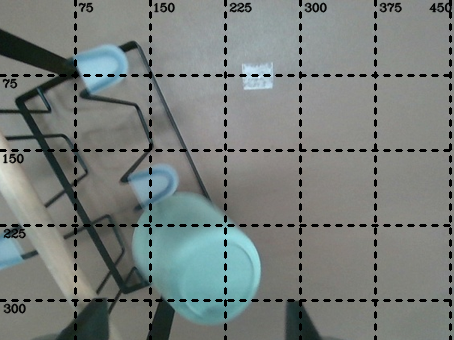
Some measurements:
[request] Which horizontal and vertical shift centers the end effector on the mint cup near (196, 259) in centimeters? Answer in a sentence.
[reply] Translate 0.3 cm left and 2.1 cm up.
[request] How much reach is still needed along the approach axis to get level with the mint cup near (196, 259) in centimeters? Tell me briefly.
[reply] Around 1.5 cm to go.
